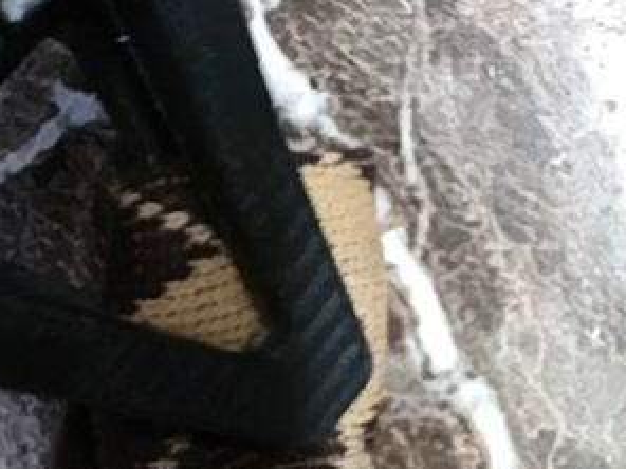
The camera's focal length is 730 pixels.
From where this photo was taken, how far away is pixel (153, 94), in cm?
7.5 centimetres
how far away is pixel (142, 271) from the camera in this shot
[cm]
8.5 centimetres
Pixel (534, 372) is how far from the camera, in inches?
4.3 inches
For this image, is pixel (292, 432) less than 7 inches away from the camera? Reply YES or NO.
YES
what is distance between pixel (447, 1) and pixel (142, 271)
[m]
0.071 metres
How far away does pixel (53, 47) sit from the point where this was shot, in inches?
5.2 inches
